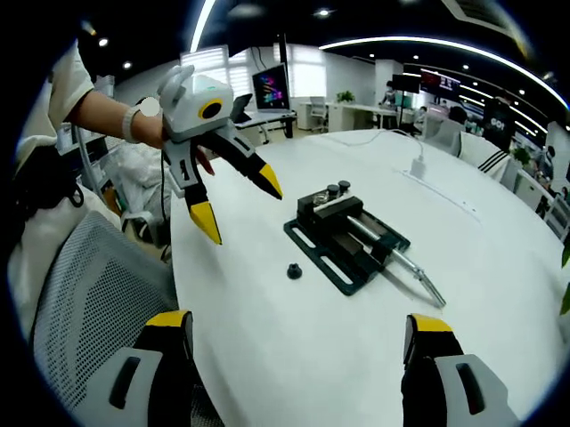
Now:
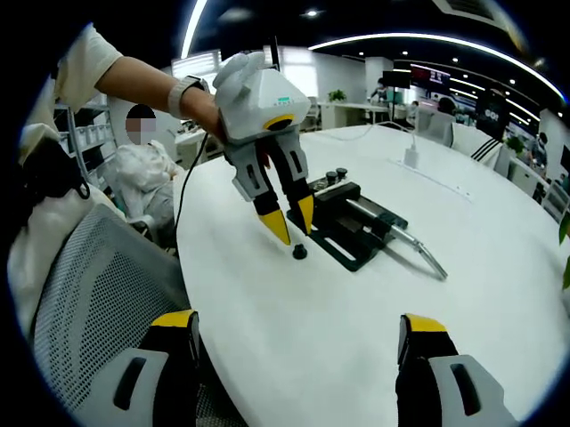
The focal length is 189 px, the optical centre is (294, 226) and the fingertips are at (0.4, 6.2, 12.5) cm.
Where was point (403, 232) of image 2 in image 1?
[405, 257]
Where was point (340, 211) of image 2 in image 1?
[340, 228]
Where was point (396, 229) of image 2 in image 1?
[397, 253]
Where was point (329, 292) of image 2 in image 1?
[323, 316]
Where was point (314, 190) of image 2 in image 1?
[314, 205]
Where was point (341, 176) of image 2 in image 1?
[343, 190]
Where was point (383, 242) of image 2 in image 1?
[382, 265]
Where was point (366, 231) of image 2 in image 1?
[366, 252]
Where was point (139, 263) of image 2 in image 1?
[131, 271]
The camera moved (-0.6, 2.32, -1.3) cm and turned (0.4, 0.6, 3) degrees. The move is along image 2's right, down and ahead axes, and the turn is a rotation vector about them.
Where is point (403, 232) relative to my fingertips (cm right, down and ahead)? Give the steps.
Match in image 1: (405, 257)
Lens distortion: too large to triangulate
Depth ≈ 20.0 cm
Right of the camera ≈ 13.2 cm
Down from the camera ≈ 0.8 cm
Offset = (right, down, depth) - fingertips = (13.2, 0.8, 20.0) - (0.4, 6.2, 12.5) = (12.8, -5.4, 7.5) cm
Would the fingertips close on that exact spot? no
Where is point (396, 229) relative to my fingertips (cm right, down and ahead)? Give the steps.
Match in image 1: (397, 253)
Lens distortion: too large to triangulate
Depth ≈ 20.6 cm
Right of the camera ≈ 12.5 cm
Down from the camera ≈ 0.4 cm
Offset = (right, down, depth) - fingertips = (12.5, 0.4, 20.6) - (0.4, 6.2, 12.5) = (12.1, -5.8, 8.1) cm
Would the fingertips close on that exact spot? no
